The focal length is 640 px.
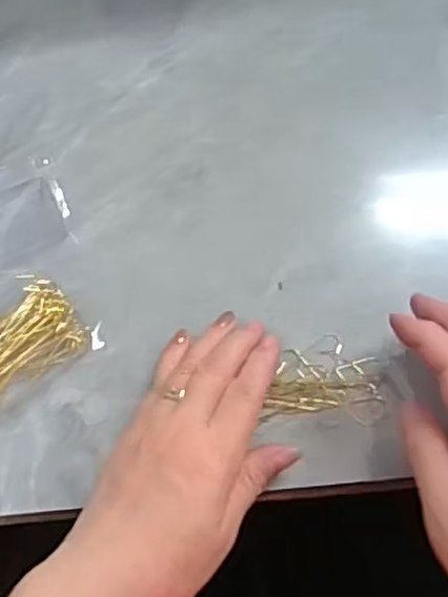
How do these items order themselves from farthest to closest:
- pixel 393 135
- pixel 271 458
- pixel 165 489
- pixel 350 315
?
pixel 393 135 → pixel 350 315 → pixel 271 458 → pixel 165 489

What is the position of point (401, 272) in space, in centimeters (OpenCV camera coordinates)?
(11.1, -1.7, 40.0)

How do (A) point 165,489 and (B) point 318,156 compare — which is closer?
(A) point 165,489

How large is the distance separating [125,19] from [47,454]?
31.8 cm

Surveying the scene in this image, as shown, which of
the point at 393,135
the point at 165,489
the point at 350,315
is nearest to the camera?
the point at 165,489

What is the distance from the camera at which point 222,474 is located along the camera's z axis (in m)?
0.31

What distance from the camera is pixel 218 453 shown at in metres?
0.32

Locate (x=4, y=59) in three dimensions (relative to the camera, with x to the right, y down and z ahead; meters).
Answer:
(-0.165, -0.179, 0.455)

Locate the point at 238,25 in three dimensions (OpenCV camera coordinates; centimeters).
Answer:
(1.1, -20.9, 46.4)

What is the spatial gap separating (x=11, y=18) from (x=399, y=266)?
1.131 feet

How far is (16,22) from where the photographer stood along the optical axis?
467 mm

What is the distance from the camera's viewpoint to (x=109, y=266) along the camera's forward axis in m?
0.40

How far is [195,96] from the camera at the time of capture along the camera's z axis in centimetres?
44.1

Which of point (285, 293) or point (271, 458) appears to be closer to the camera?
point (271, 458)

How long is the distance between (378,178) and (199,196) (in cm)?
12.1

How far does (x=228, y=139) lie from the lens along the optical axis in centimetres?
42.7

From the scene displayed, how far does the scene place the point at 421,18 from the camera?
0.46m

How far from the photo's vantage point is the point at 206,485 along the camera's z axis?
30.9 centimetres

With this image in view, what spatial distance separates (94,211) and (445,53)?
0.28 metres

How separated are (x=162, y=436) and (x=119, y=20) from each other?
32.0 cm

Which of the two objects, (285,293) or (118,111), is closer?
(285,293)

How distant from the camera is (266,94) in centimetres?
44.0
